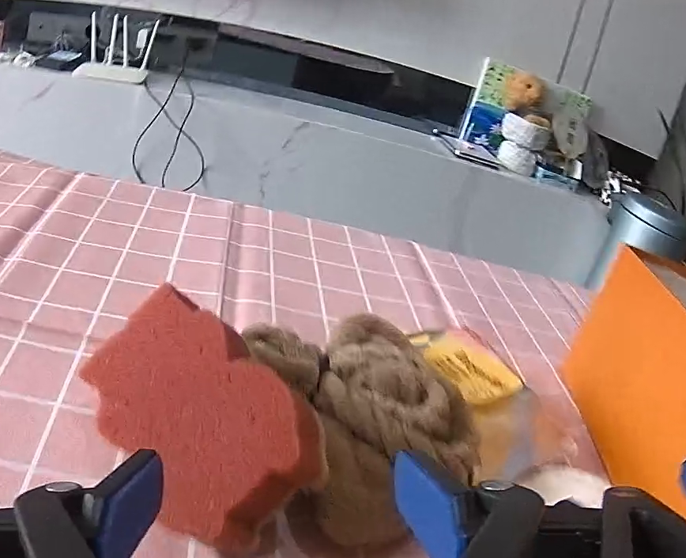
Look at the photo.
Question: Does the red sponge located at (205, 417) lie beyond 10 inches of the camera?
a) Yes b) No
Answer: b) No

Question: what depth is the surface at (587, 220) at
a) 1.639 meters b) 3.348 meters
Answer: a) 1.639 meters

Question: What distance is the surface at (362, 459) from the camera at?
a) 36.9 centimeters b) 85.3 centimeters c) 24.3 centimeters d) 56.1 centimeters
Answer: c) 24.3 centimeters

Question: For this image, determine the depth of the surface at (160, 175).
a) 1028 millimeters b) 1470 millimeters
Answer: b) 1470 millimeters

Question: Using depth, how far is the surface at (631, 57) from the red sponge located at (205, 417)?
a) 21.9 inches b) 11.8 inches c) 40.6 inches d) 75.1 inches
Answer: d) 75.1 inches

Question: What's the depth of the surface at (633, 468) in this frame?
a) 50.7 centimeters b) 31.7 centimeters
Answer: b) 31.7 centimeters

